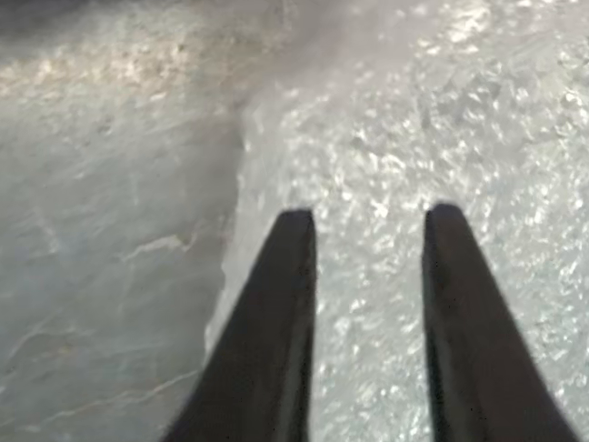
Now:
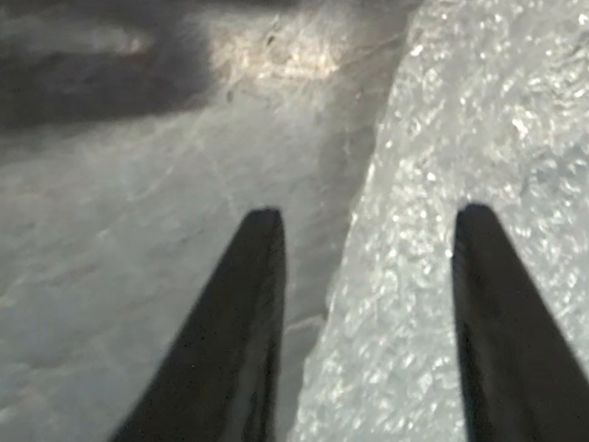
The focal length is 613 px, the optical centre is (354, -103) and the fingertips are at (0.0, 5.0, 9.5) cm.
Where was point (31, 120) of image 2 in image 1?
out of view
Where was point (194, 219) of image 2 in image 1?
[4, 125]
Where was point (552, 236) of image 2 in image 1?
[459, 167]
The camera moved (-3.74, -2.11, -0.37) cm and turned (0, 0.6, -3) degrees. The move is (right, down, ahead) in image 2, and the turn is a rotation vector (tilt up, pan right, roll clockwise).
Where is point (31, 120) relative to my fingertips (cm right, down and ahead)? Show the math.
Match in image 1: out of view, so can't triangulate
Depth by eye ≈ 9.5 cm
Right of the camera ≈ -5.0 cm
Down from the camera ≈ 3.2 cm
Offset = (right, down, depth) - fingertips = (-5.0, 3.2, 9.5) - (0.0, 5.0, 9.5) = (-5.0, -1.8, 0.0) cm
Between the fingers? no
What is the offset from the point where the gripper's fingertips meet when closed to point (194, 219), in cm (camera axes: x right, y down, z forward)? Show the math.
Match in image 1: (4, 125)
Lens distortion: small
Without the rotation = (4, 125) rotated by (0, -0.6, 3) degrees = (-16, 107)
Disparity in x = -16 - 194 = -210 px
Pixels from centre = -16 - 354 = -370 px
Depth = (focal length × move right - pixels from centre × move ahead) / disparity = (613 × (-3.74) - (-370) × (-0.37)) / (-210) = (-2292.62 - 136.9) / (-210) = -2429.52 / (-210) = 11.6 cm
Right of the camera ≈ -3.0 cm
Down from the camera ≈ 5.7 cm
Offset = (right, down, depth) - fingertips = (-3.0, 5.7, 11.6) - (0.0, 5.0, 9.5) = (-3.0, 0.7, 2.1) cm
Between the fingers? no
